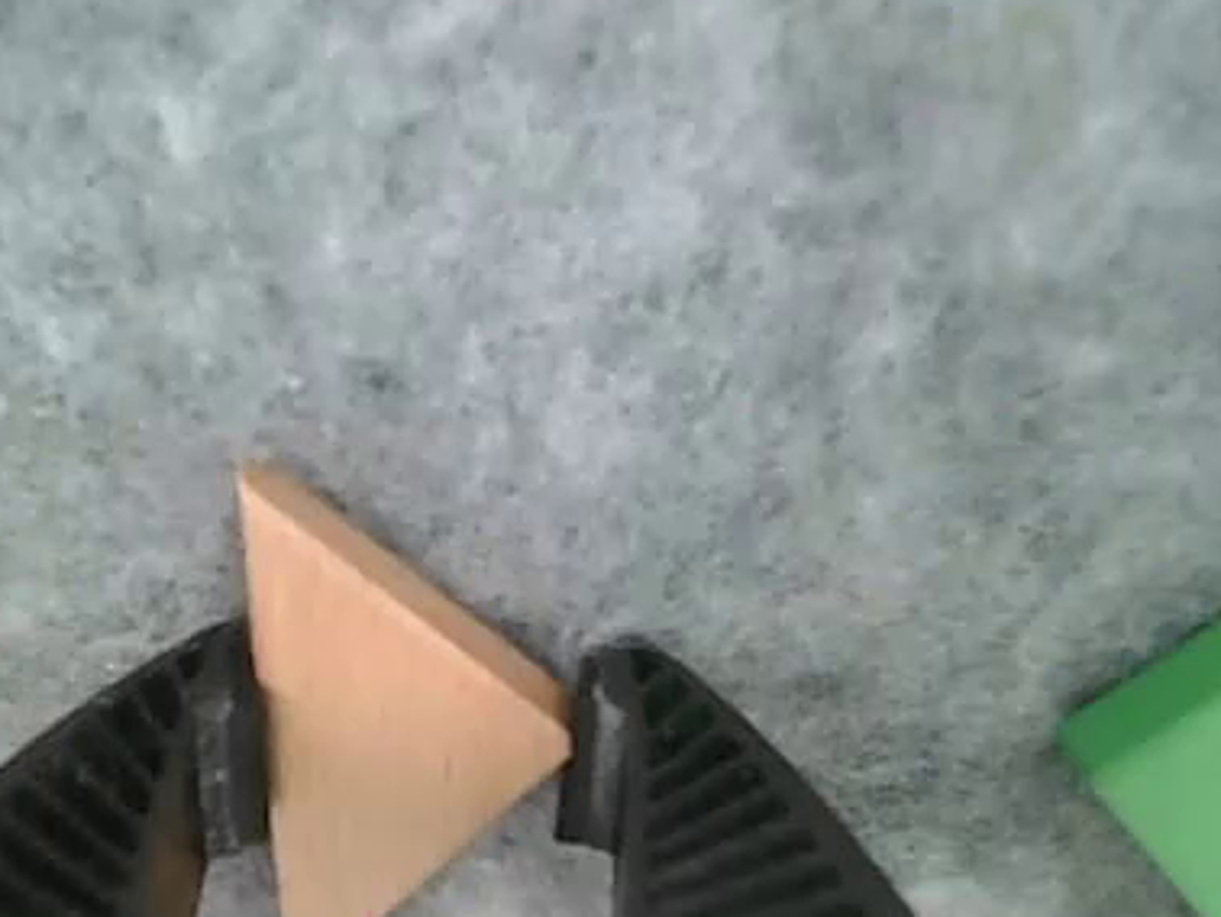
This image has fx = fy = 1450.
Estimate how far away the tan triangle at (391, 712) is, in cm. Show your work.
Real size: about 2.4 cm
Edge pixels: (265, 726), (567, 693)
Apparent size = sqrt((567 - 265)^2 + (726 - 693)^2) = 304 px
Depth = focal length * real size / apparent size = 1450 * 2.4 / 304 = 11.4 cm
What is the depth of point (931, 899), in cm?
13.2
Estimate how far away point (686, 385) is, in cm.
11.0
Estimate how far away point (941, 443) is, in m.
0.112
